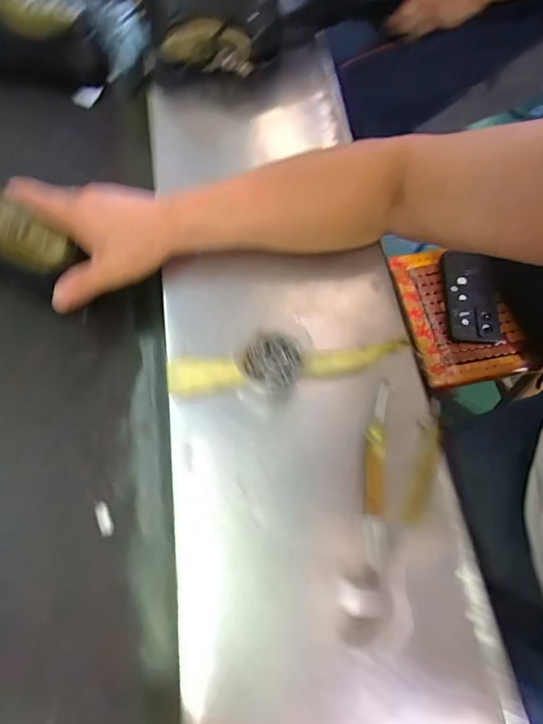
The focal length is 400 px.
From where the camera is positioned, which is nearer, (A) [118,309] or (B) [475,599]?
(B) [475,599]

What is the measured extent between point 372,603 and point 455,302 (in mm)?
511

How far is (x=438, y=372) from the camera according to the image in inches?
24.89

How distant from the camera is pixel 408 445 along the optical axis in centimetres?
33.8

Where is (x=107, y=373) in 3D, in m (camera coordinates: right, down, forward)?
(-0.162, 0.011, 0.398)

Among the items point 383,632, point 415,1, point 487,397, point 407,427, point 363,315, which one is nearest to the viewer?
point 383,632

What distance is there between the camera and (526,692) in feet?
1.296

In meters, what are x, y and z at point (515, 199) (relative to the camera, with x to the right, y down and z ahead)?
(0.183, -0.122, 0.304)

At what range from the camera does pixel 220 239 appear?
1.277 feet

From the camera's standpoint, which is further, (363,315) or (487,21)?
(487,21)

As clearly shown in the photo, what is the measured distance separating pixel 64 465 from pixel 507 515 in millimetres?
522

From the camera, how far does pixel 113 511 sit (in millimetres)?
358

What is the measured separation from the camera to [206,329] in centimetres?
37.7

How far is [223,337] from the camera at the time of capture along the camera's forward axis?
0.376 m

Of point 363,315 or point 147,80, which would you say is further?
point 147,80

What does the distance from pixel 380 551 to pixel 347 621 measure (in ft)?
0.182

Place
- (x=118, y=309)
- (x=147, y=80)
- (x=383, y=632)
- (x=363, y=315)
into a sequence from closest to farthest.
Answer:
(x=383, y=632) → (x=363, y=315) → (x=118, y=309) → (x=147, y=80)

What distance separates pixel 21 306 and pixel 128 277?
128 mm

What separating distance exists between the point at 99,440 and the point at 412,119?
770 millimetres

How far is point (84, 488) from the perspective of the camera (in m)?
0.361

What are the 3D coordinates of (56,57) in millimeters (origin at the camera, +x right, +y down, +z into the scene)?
(-264, -374, 497)

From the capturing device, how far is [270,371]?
333 mm

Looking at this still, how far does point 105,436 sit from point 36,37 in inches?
18.73
